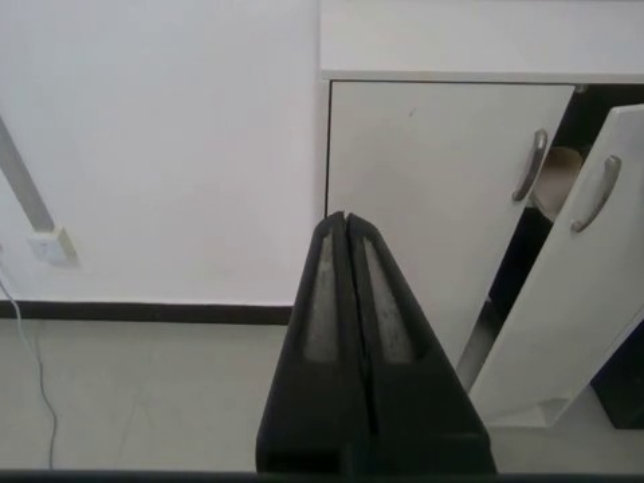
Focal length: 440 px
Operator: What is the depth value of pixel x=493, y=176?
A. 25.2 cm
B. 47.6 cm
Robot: B
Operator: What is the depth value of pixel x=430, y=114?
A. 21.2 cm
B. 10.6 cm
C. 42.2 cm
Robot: C
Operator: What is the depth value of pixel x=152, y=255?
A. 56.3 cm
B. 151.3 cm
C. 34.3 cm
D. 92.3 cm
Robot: D
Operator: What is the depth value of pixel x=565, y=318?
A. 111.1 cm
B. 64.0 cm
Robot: B
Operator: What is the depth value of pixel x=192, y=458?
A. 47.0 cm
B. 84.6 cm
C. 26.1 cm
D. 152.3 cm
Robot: B
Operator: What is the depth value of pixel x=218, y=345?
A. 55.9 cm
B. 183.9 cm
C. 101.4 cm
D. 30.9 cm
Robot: C
